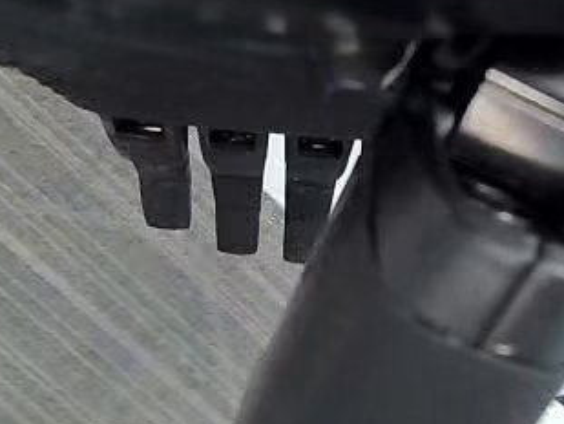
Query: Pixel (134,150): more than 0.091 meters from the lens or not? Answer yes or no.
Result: yes
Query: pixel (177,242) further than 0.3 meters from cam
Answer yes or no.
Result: yes
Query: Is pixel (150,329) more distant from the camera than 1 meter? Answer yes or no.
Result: no
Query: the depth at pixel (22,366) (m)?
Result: Maybe 0.572 meters.
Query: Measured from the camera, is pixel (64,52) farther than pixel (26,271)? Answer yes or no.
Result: no
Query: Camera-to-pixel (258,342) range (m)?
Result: Pixel (258,342) sits about 0.669 meters away.
